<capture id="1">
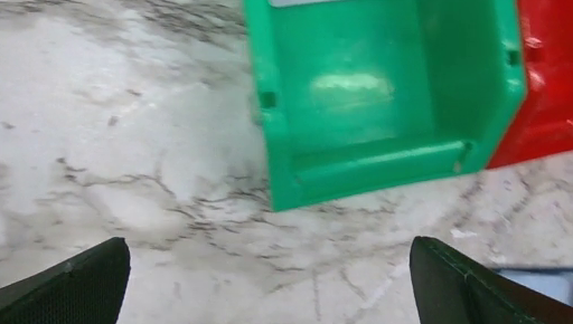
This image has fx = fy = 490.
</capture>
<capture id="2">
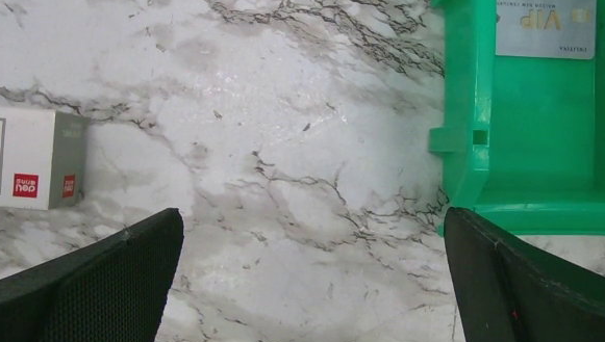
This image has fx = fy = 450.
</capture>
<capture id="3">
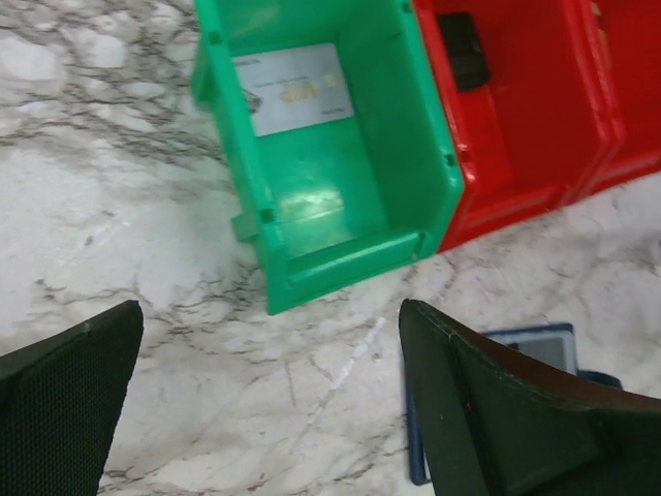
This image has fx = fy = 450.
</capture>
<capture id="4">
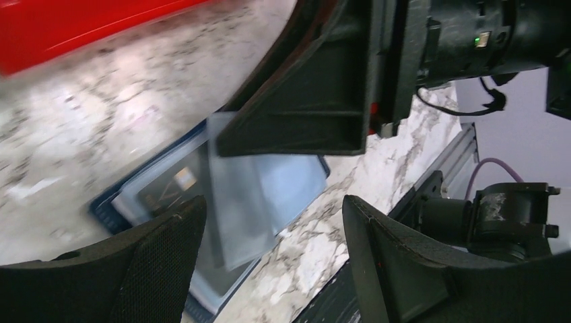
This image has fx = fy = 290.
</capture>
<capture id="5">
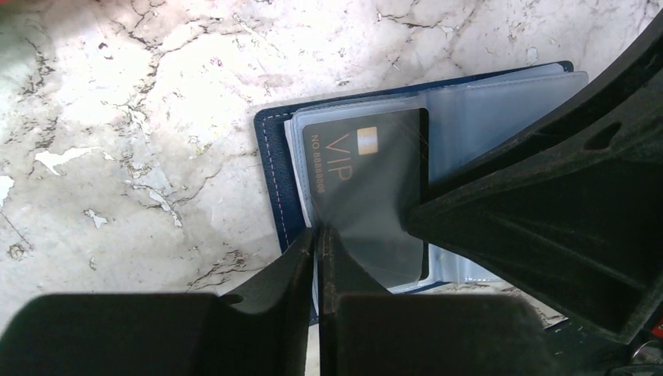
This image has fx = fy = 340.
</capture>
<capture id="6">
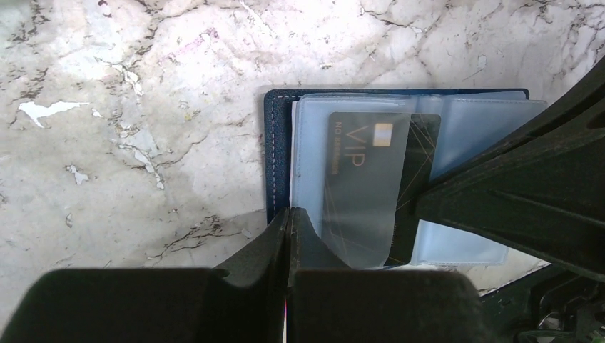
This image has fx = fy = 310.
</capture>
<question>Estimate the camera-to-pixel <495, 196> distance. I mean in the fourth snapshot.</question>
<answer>roughly 33.5 cm</answer>
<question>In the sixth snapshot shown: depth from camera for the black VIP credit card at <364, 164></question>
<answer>roughly 15.2 cm</answer>
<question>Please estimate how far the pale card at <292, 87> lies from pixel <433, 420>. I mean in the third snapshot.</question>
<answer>roughly 24.7 cm</answer>
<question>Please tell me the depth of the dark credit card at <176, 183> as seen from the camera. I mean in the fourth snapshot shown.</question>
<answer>roughly 16.5 cm</answer>
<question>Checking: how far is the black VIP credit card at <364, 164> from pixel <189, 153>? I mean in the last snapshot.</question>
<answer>roughly 8.1 cm</answer>
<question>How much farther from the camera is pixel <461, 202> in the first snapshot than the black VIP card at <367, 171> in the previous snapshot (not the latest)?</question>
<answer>15.5 cm</answer>
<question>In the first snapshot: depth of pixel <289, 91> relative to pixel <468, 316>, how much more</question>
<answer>roughly 18.0 cm</answer>
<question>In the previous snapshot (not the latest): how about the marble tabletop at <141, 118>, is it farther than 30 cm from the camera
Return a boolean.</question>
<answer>false</answer>
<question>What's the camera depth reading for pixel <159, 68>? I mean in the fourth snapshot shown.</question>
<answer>roughly 16.6 cm</answer>
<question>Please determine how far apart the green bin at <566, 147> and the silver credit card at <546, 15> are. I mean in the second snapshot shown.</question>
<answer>roughly 8.5 cm</answer>
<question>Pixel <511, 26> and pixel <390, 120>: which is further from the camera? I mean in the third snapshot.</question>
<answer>pixel <511, 26></answer>
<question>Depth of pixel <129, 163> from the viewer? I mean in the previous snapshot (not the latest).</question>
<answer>roughly 13.1 cm</answer>
